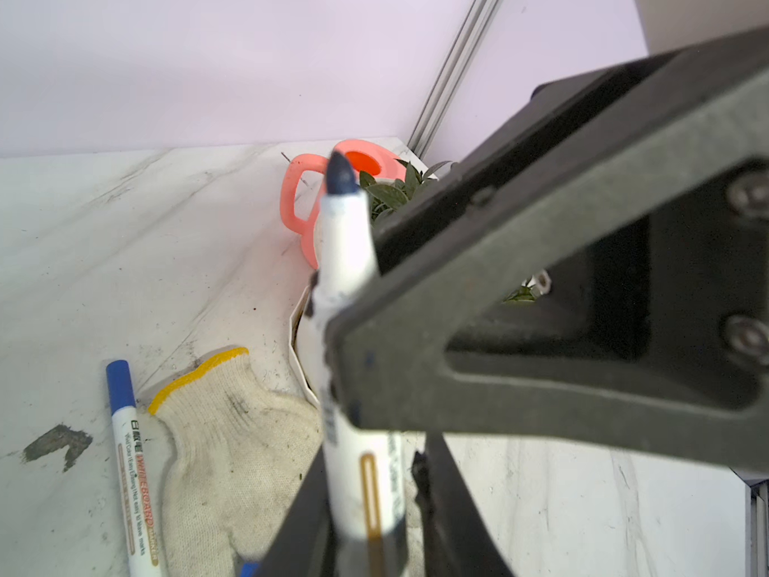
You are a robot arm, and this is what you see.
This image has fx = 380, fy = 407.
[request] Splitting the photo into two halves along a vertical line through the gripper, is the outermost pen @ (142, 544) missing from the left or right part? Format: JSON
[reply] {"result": "right"}
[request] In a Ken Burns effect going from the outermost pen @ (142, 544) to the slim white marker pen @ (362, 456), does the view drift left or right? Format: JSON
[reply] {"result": "right"}
